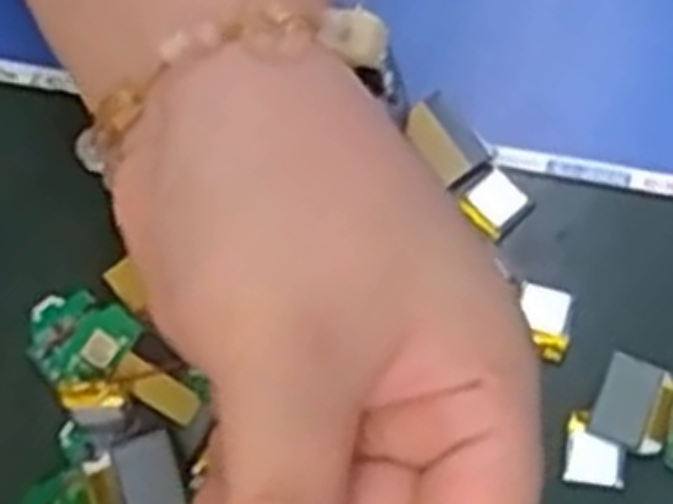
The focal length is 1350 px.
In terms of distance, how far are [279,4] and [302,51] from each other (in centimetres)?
1.0

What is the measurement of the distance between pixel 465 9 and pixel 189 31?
115 millimetres

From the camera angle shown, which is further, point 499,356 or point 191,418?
point 191,418

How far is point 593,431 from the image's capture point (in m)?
0.321

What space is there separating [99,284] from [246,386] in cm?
11.1

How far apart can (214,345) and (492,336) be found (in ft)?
0.172

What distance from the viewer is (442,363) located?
0.828ft

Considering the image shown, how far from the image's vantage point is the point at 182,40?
0.261m

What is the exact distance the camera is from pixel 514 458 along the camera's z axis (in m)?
0.254

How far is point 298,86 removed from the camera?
261 millimetres

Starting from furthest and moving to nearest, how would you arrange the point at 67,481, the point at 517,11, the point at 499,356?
the point at 517,11
the point at 67,481
the point at 499,356

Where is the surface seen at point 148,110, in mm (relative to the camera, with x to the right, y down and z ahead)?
(-37, -28, 272)

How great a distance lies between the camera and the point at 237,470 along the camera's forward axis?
23.5 cm

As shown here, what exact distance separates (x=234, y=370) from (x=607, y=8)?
0.547 feet

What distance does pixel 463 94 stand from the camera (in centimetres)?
34.5

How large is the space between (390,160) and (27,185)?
4.89 inches

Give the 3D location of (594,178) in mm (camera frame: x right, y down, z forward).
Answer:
(66, -19, 339)

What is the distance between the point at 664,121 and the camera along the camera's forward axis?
0.338 meters

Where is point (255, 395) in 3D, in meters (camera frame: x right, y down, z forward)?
(-0.014, 0.025, 0.236)

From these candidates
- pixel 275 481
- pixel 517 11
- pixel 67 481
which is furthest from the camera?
pixel 517 11

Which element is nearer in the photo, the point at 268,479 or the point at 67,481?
the point at 268,479

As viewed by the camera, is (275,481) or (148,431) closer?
(275,481)

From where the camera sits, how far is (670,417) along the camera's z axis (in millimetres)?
319
